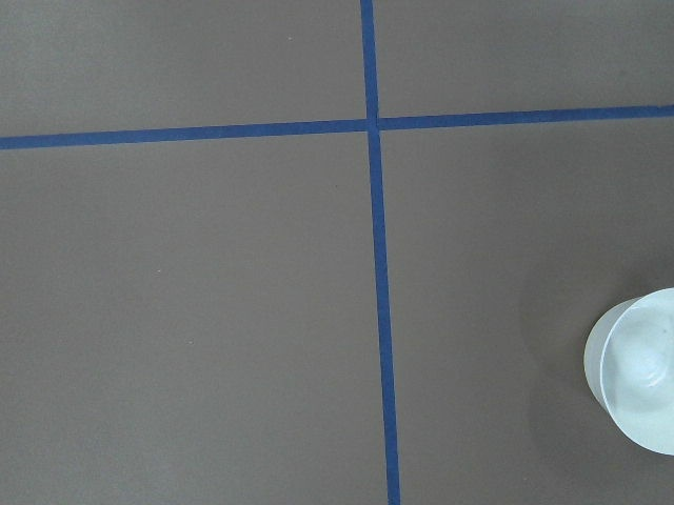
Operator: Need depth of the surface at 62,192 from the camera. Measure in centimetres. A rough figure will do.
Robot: Its depth is about 39 cm.
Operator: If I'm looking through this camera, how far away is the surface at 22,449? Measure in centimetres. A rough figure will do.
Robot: It's about 39 cm away.
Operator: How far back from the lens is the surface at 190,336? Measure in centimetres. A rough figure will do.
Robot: Looks like 39 cm.
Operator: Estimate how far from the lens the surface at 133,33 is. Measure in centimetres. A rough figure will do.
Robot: Approximately 40 cm.
